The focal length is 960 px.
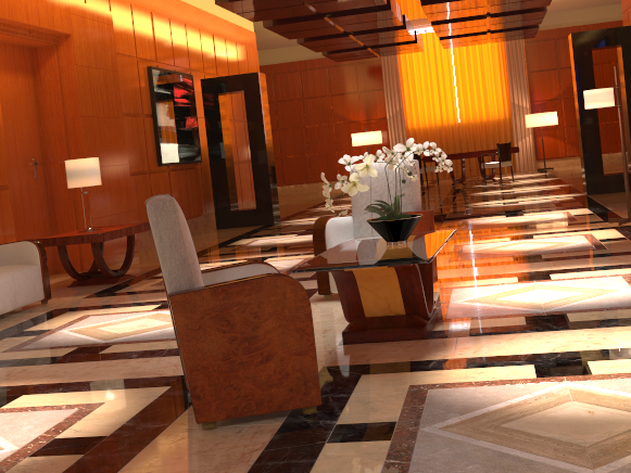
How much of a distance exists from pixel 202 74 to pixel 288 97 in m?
10.8

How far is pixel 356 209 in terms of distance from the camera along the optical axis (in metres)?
7.32

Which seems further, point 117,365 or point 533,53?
point 533,53

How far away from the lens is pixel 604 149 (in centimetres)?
2577

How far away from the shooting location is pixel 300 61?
27013 mm

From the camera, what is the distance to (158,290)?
8.70 meters

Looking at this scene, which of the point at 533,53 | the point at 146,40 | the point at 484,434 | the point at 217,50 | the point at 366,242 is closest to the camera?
the point at 484,434

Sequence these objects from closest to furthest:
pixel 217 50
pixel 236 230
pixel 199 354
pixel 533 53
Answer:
pixel 199 354 < pixel 236 230 < pixel 217 50 < pixel 533 53

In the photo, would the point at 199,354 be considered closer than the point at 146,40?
Yes

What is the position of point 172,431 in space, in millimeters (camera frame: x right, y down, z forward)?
(-590, 800, 4003)

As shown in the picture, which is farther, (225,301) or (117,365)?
(117,365)

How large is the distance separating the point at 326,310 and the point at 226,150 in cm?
955

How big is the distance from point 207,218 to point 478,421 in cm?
1277

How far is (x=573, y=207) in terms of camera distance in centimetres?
1282

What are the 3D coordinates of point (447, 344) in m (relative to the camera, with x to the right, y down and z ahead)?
(0.70, 0.57, 5.12)

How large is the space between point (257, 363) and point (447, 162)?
229cm

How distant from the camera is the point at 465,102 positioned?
85.9 feet

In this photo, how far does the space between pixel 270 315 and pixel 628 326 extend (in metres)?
2.18

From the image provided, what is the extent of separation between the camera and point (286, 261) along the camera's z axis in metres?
9.91

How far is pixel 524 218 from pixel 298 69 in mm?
16001

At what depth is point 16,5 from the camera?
965 cm

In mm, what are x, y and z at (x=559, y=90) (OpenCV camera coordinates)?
(6572, -3934, 25809)

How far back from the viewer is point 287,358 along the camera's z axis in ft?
13.0
